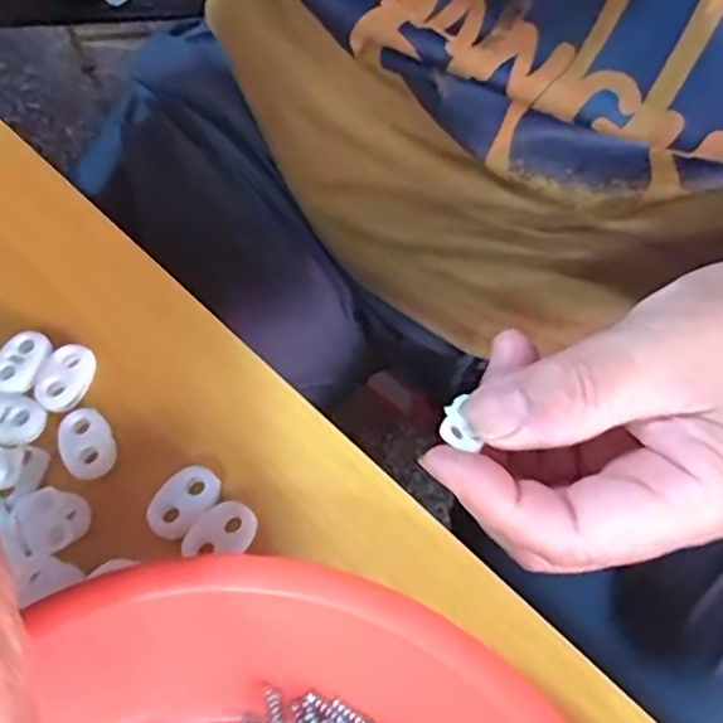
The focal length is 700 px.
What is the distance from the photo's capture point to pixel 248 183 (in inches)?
12.28

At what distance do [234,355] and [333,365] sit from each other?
11.9 cm

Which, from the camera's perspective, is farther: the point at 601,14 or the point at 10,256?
the point at 10,256

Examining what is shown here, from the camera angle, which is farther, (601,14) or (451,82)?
(451,82)

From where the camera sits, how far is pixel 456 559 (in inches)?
7.75

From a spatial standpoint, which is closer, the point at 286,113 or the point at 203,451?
the point at 203,451

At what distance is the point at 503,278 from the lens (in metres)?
0.279

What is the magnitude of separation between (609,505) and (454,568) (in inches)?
1.85

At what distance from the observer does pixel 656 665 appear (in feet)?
0.787

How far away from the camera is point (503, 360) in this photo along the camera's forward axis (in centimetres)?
20.1

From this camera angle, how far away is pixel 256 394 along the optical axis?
222 millimetres

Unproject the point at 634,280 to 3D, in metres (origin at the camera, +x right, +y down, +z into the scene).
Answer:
(0.103, -0.031, 0.264)

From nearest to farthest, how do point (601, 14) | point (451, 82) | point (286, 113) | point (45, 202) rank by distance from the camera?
point (601, 14), point (451, 82), point (45, 202), point (286, 113)

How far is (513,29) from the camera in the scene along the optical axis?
0.727 feet

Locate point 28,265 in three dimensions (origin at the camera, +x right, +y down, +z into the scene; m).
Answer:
(-0.117, -0.034, 0.247)

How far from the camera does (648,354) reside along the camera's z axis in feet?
0.578

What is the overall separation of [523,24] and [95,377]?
17.4 centimetres

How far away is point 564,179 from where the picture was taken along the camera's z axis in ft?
0.785

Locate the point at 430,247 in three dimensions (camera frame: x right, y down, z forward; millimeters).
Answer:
(28, -46, 285)

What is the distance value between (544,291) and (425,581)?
13.3 cm

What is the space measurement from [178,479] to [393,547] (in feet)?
0.214

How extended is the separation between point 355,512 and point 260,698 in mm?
55

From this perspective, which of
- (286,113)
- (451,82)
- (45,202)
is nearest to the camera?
(451,82)
